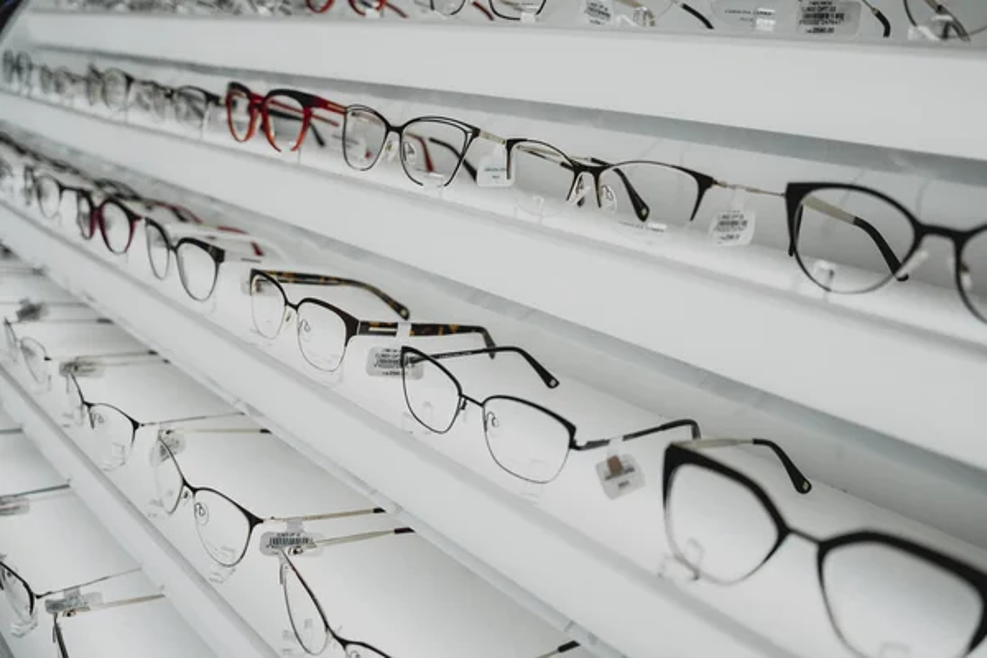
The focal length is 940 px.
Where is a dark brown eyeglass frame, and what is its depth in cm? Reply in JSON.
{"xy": [369, 324], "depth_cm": 55.4}
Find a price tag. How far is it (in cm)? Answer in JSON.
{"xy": [288, 542], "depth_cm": 56.0}
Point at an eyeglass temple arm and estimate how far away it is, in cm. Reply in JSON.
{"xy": [333, 282], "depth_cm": 64.2}
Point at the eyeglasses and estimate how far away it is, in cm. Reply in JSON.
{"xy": [504, 415], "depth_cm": 47.7}
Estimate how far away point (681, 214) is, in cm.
51.5
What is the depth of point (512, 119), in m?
0.596
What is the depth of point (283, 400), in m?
0.599
